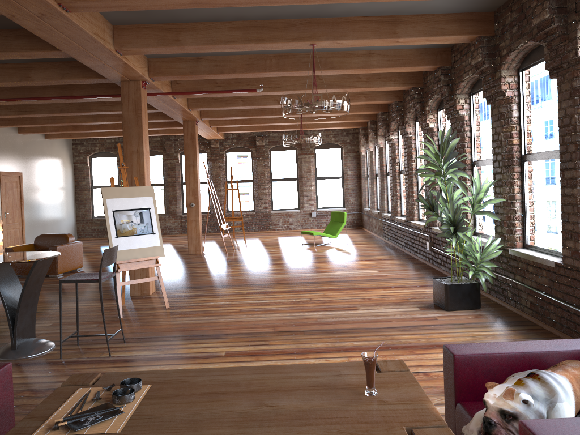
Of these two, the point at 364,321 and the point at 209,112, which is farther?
the point at 209,112

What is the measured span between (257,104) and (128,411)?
840 cm

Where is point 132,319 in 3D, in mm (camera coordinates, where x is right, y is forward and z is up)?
(-1851, 5908, -1470)

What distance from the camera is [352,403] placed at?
2.15 meters

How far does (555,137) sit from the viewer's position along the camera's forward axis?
4973 millimetres

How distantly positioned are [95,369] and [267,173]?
12.4 metres

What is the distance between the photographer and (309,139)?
9832 millimetres

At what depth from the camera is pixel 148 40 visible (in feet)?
18.7

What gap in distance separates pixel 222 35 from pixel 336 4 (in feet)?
4.35

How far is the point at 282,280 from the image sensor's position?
26.2ft

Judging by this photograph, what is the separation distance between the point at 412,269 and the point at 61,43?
20.4ft

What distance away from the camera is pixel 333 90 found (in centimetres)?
551

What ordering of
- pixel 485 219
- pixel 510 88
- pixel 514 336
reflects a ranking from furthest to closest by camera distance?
pixel 485 219, pixel 510 88, pixel 514 336

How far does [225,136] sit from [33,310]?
1178 centimetres

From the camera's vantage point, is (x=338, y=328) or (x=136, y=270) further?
(x=136, y=270)

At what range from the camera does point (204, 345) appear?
189 inches

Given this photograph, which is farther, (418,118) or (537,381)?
(418,118)

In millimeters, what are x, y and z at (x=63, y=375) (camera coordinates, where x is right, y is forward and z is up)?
(-1882, 4163, -1501)

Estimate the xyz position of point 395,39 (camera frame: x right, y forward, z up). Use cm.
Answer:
(120, 575, 177)

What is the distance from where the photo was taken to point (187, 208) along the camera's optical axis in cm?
1158

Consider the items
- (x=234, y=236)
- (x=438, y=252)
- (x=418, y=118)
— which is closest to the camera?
(x=438, y=252)

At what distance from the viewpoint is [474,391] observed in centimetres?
257

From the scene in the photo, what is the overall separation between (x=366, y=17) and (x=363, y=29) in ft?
0.46
